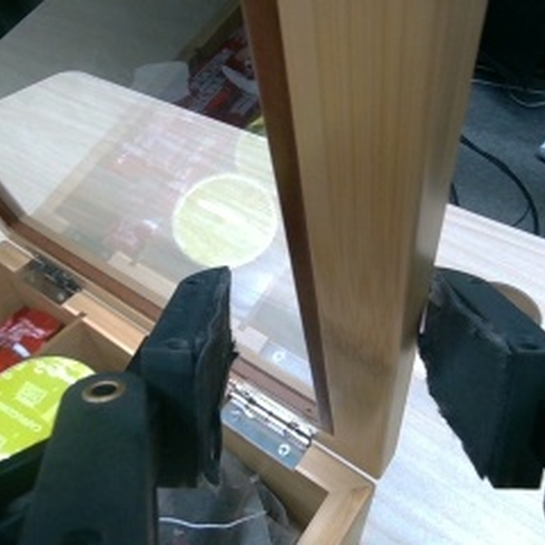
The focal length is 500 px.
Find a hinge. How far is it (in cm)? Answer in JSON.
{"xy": [266, 425], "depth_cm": 19.1}
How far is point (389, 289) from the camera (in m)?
0.081
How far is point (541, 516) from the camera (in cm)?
23.4
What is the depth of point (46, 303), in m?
0.249
